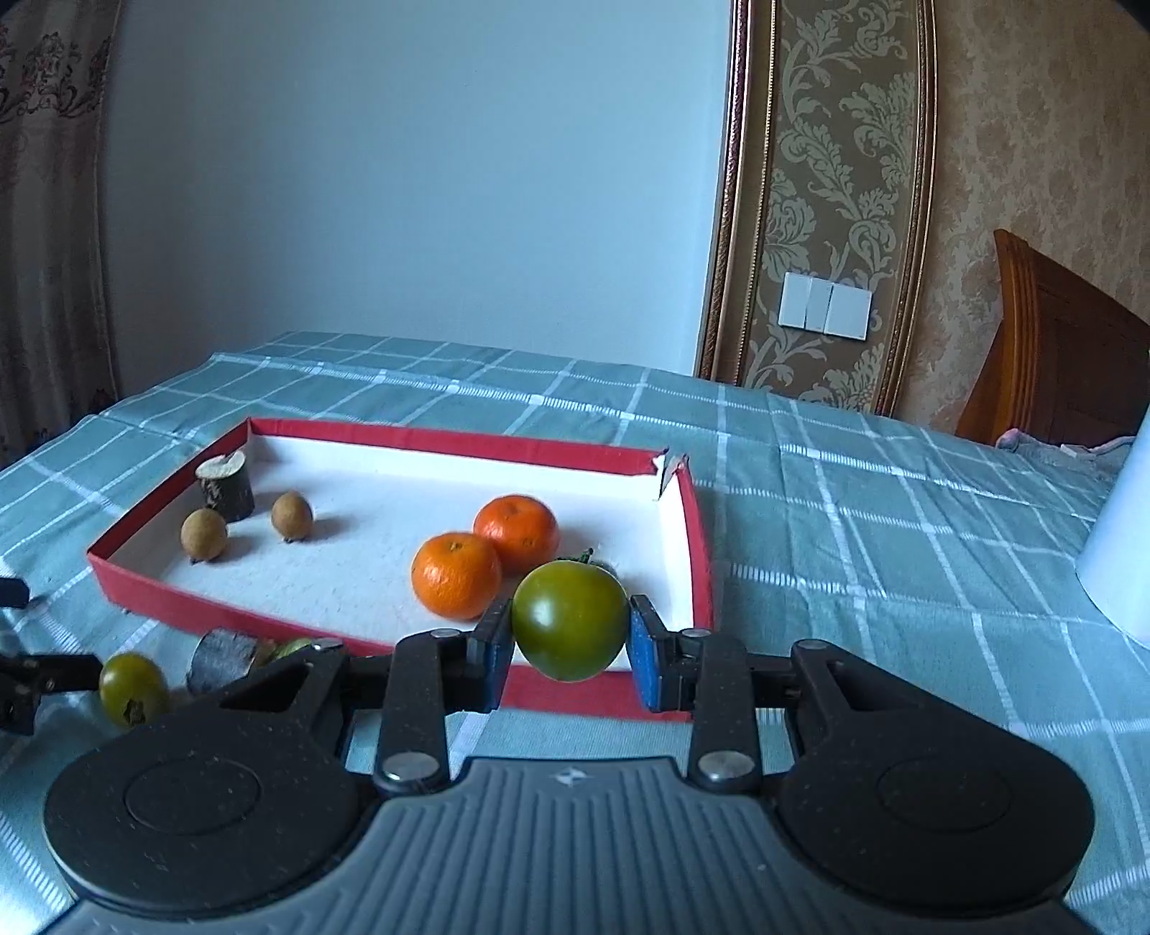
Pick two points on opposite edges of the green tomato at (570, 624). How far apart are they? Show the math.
Physical size ≈ 3.0 cm
Edges: (570, 560), (570, 681)
Size in pixels = 681 - 560 = 121 px
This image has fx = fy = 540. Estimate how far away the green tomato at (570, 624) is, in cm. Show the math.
Depth = focal length · physical size / size in pixels = 540 · 3.0 / 121 = 13.4 cm
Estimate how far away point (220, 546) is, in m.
0.257
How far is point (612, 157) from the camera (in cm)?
75.9
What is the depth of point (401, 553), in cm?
28.9
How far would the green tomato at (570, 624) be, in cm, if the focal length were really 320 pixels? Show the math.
Depth = focal length · physical size / size in pixels = 320 · 3.0 / 121 = 7.9 cm
